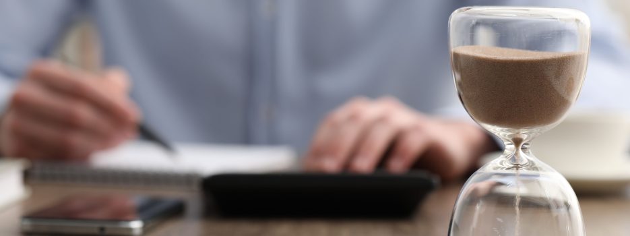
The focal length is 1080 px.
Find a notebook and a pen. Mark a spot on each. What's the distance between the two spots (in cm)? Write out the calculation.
Notebook: at (164, 165), depth ≈ 78.4 cm
Pen: at (140, 125), depth ≈ 85.1 cm
Gap in the image plane ≈ 4.0 cm
Depth gap = 85.1 - 78.4 = 6.7 cm
Total distance = √(gap in the image plane² + depth gap²) = √(4.0² + 6.7²) = 7.8 cm
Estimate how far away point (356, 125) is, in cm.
78.8
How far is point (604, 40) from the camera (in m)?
1.029
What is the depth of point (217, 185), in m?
0.638
